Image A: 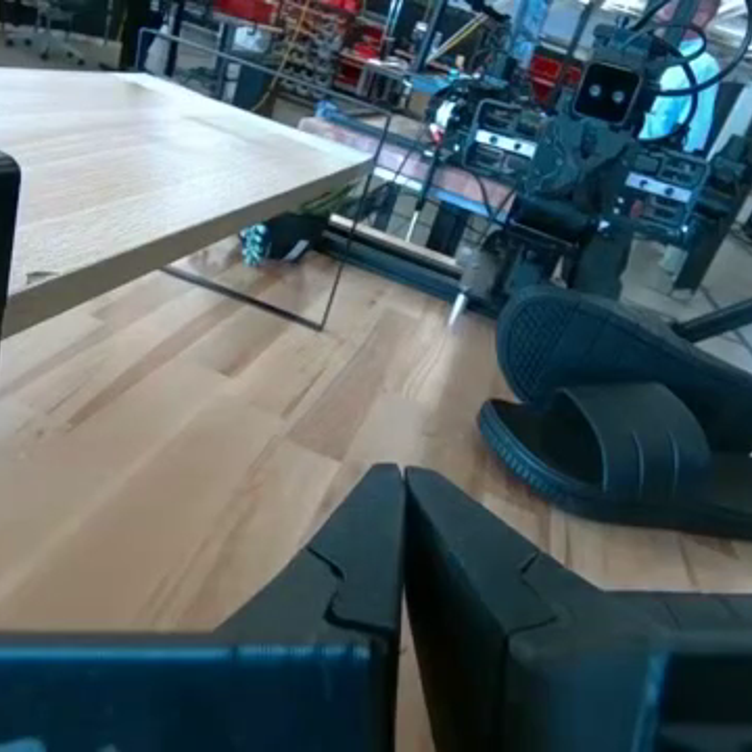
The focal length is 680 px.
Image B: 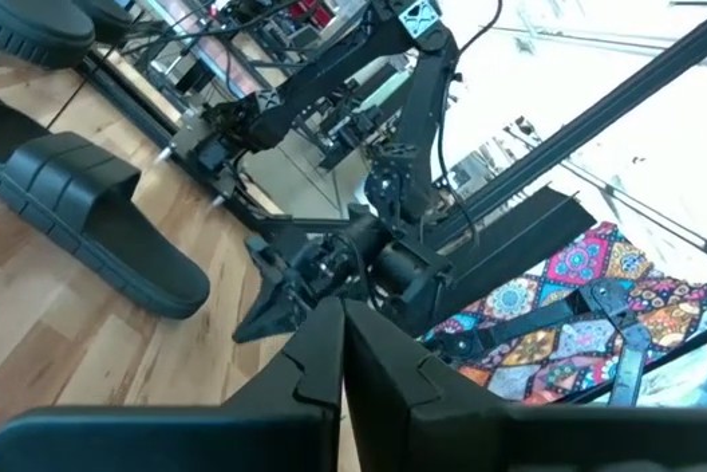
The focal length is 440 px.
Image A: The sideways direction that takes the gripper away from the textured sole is left.
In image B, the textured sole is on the left.
